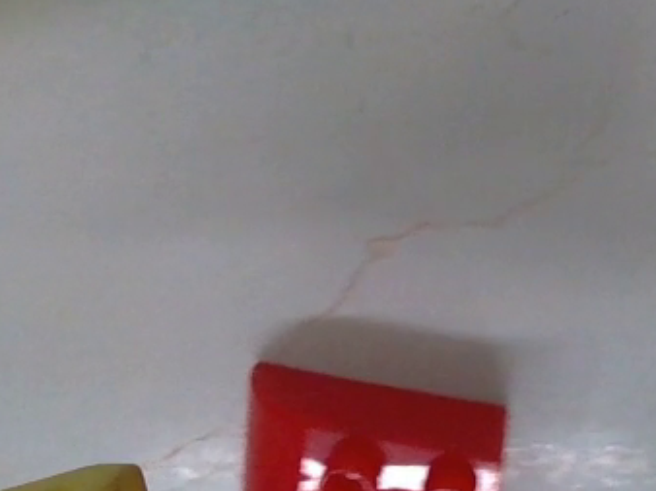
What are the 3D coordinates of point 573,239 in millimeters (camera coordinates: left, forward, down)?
(-41, 124, -1)

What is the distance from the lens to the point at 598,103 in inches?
4.63

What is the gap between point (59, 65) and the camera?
141 mm

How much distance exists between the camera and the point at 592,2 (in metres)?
0.114

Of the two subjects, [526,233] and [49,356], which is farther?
[49,356]

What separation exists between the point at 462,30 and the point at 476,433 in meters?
0.066

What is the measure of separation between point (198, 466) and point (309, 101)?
75 millimetres

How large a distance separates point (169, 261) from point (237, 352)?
0.83 inches

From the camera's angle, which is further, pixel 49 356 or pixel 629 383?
pixel 49 356

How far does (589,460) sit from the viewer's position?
0.133 meters

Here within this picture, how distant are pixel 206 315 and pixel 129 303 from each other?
1.5 centimetres

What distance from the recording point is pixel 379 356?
0.455 feet

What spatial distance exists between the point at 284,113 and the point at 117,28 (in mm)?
33

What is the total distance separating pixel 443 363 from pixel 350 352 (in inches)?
0.67

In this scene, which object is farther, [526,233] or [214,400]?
[214,400]

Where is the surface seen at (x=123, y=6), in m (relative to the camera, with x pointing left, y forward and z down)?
(0.035, 0.135, -0.041)

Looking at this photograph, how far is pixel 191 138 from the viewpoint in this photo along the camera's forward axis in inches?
5.44

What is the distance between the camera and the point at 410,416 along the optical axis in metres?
0.129

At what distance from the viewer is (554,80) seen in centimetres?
11.9

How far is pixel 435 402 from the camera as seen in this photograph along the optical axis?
134 millimetres

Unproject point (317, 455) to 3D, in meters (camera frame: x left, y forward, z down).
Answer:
(0.001, 0.125, 0.034)
